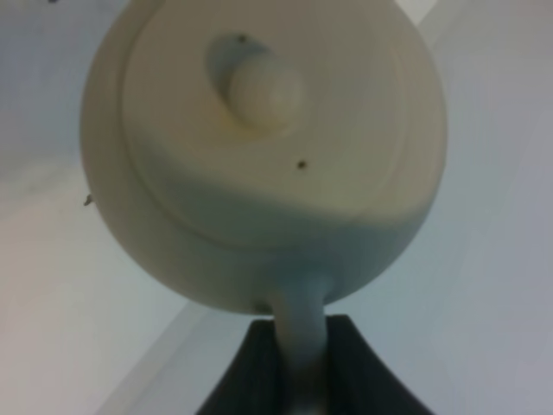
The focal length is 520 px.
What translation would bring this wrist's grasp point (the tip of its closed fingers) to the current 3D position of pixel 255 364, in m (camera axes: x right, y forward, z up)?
(-0.007, -0.026, 0.002)

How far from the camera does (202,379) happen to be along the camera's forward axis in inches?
19.41

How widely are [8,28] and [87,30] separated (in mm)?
33

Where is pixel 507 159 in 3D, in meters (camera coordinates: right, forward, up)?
(0.190, 0.442, 0.041)

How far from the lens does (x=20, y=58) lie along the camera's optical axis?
196 millimetres

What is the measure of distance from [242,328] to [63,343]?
17.2 centimetres

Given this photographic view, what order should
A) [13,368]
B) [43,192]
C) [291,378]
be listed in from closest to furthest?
[291,378]
[43,192]
[13,368]

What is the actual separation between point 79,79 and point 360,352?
180mm

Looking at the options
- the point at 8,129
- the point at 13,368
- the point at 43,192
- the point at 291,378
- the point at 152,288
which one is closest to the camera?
the point at 291,378

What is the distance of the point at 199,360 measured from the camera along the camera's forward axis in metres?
0.50

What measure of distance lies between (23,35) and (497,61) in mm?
373

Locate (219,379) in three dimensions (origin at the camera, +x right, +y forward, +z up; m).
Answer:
(-0.055, 0.491, -0.158)

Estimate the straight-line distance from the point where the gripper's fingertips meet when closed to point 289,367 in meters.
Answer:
0.02

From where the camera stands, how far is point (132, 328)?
0.42 m

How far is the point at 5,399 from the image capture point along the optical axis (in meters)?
0.34

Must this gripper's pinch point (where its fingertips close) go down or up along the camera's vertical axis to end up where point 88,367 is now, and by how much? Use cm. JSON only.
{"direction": "down", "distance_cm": 9.1}

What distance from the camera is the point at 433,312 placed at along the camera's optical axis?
463mm

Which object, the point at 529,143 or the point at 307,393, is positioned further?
the point at 529,143

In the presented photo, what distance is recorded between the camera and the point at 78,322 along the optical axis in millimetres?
351

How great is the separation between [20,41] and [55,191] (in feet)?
0.28

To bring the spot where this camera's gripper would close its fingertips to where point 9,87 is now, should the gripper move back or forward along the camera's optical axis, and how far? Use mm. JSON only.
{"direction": "forward", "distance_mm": 80}

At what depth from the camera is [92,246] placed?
309 millimetres

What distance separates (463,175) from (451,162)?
0.01m

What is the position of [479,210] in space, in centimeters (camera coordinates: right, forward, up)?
(17.0, 45.0, -0.1)

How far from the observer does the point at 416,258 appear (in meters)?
0.46

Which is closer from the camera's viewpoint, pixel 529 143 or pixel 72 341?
pixel 72 341

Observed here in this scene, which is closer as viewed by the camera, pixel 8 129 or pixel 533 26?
pixel 8 129
